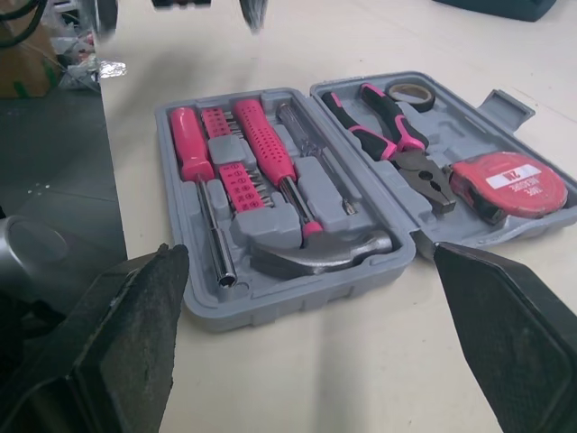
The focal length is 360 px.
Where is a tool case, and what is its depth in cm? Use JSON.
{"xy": [462, 131], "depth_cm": 27.9}
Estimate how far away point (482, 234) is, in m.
0.206
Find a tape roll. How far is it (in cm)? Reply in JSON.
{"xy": [411, 94], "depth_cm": 32.4}
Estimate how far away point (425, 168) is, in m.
0.234
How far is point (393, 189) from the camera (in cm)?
21.8
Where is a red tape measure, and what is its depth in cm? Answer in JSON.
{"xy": [501, 184], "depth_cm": 21.7}
